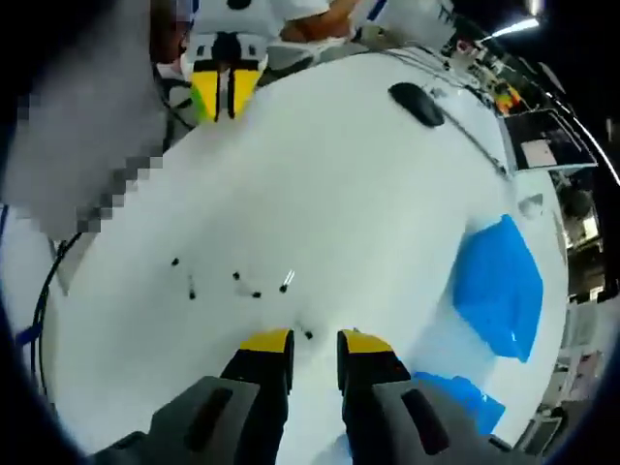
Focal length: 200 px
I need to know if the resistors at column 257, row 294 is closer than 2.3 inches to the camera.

No

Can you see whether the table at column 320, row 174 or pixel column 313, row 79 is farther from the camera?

It's pixel column 313, row 79.

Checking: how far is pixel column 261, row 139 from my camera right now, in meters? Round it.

0.18 meters.

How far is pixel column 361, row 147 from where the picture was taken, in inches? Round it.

Estimated at 8 inches.

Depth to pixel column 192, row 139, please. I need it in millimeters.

166 millimeters, roughly.

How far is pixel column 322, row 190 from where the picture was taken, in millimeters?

Roughly 173 millimeters from the viewpoint.

